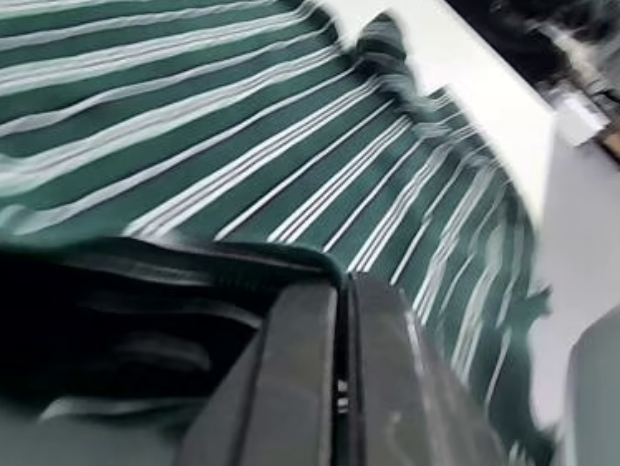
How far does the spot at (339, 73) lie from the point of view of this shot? ~35.3 cm.
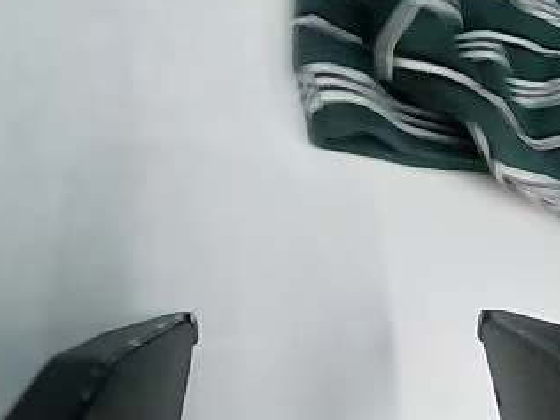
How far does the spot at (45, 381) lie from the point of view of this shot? ~6.4 cm.
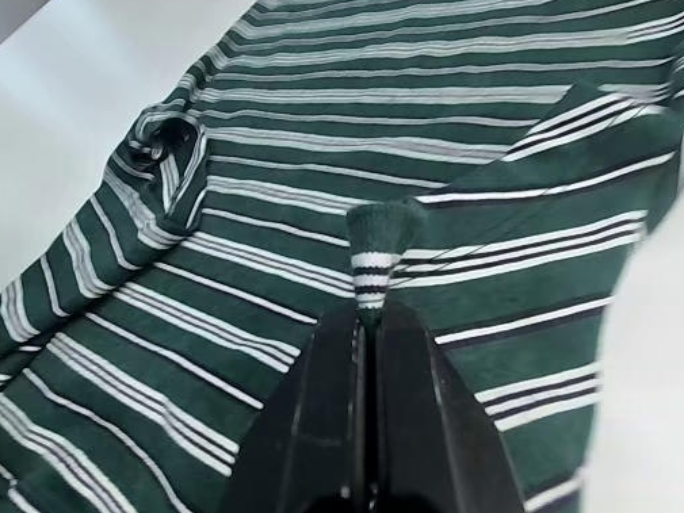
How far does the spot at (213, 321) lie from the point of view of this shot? ~18.0 cm.
